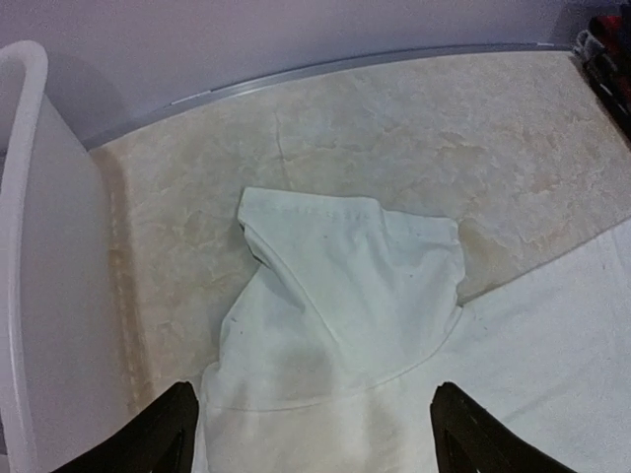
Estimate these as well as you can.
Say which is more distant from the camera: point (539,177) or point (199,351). point (539,177)
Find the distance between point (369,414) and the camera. roughly 21.7 cm
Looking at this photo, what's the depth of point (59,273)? roughly 15.6 cm
